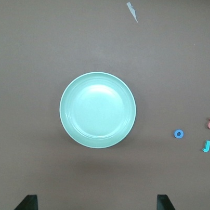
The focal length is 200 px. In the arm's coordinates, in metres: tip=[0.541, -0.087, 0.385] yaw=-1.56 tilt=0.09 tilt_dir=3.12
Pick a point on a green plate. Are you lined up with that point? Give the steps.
Green plate: at (97, 109)
Where the gripper would land: (107, 121)
Offset right in the picture ≈ -0.026 m
Offset up in the picture ≈ 0.030 m
Picture right, in the arm's axes = (cos(yaw), sin(yaw)) = (cos(-1.56), sin(-1.56)) = (0.011, -1.000)
Picture up, in the arm's axes = (-sin(yaw), cos(yaw)) = (1.000, 0.011)
Move = offset right * picture right + offset up * picture up = -0.026 * (0.011, -1.000) + 0.030 * (1.000, 0.011) = (0.030, 0.026) m
Goal = tip + move = (0.541, -0.087) + (0.030, 0.026) = (0.571, -0.061) m
Distance to move = sqrt(0.030^2 + 0.026^2) = 0.040 m
Lined up (within 0.02 m)? 0.040 >= 0.02, so no
